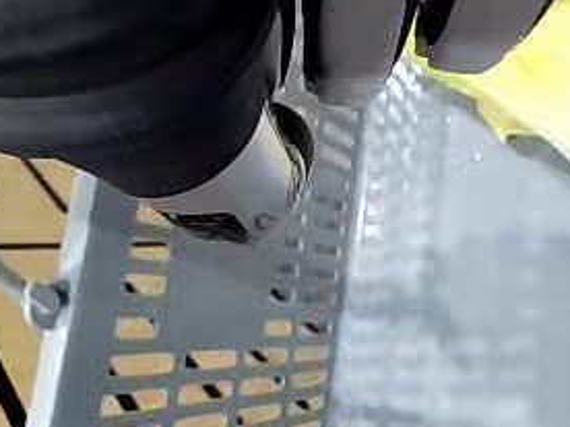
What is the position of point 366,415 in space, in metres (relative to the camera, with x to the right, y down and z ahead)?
(0.042, 0.106, 0.344)

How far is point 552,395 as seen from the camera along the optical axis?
30.1 cm

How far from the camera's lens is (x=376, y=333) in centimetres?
35.0

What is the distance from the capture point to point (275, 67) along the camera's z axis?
0.086 m

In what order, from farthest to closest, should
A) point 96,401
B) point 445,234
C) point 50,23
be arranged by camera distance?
point 445,234
point 96,401
point 50,23

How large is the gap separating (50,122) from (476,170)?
0.948 ft

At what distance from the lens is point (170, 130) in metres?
0.077

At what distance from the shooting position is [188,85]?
0.070m

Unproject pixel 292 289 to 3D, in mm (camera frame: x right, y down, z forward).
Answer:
(3, 40, 339)

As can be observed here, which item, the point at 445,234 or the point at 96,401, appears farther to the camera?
the point at 445,234

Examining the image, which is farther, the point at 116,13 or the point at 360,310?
the point at 360,310

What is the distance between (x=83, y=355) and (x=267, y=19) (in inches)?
7.93

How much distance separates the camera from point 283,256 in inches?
13.10

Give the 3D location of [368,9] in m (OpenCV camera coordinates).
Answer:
(0.013, -0.032, 0.095)

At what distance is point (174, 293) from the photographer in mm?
282

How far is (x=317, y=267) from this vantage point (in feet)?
1.143

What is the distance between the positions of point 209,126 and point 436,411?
28.3 cm

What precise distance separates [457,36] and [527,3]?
1.2cm

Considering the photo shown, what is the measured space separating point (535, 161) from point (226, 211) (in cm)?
24.4

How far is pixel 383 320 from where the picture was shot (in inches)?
13.76

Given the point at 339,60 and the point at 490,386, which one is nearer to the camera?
the point at 339,60

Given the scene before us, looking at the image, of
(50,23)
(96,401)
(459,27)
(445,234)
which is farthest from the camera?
(445,234)
